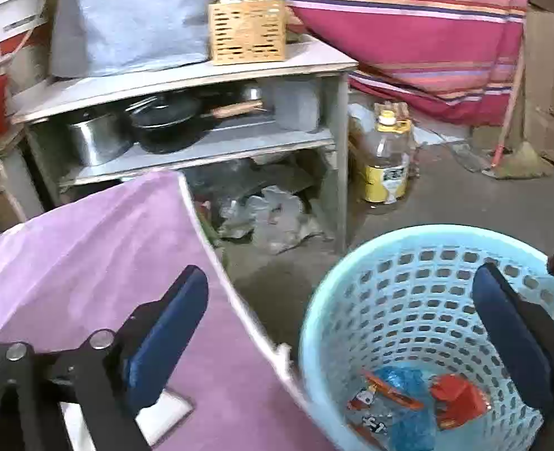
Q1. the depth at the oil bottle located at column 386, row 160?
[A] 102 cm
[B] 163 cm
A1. A

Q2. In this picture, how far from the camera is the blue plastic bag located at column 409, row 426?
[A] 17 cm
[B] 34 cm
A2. B

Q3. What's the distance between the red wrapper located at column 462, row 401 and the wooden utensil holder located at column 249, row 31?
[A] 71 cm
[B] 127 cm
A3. A

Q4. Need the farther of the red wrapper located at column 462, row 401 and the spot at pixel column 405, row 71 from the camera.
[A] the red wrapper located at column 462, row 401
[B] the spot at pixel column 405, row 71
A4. B

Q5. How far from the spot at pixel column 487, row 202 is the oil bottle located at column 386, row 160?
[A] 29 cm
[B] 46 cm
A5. B

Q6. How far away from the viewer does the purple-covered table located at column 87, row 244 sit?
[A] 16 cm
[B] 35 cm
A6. B

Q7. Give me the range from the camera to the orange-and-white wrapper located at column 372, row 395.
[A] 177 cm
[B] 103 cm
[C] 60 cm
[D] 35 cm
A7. D

